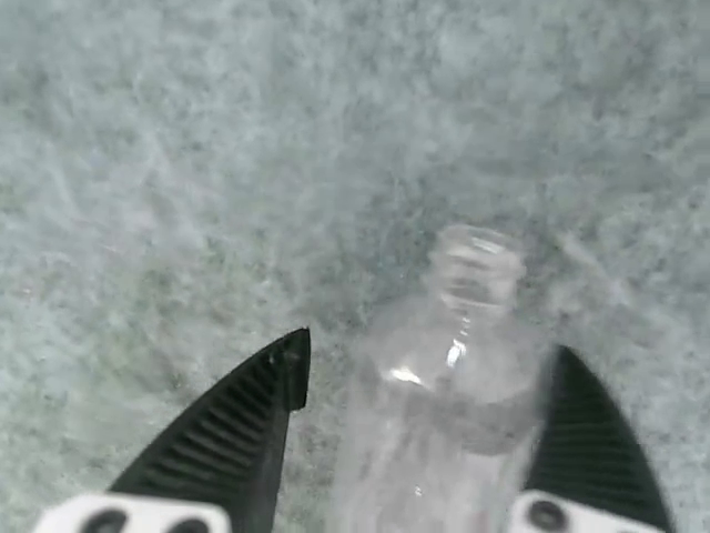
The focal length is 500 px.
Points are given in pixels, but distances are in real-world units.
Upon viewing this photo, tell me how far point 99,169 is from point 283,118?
0.153 feet

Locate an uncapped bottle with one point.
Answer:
[450,410]

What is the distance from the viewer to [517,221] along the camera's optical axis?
13.2cm

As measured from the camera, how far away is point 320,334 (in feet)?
0.458

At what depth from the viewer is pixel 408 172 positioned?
5.00 inches

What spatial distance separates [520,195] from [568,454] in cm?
6.8

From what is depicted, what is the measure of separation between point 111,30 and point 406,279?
0.092 m

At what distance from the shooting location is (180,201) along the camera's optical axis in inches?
4.96

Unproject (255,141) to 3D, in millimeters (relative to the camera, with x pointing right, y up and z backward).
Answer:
(-27, 31, -122)

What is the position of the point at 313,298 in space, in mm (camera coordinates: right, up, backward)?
(-14, -8, -136)

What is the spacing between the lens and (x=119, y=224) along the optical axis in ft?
0.417

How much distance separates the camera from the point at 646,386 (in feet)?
0.493

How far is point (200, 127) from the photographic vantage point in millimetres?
121

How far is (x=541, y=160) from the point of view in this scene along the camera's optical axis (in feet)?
0.419

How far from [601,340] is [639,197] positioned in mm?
42
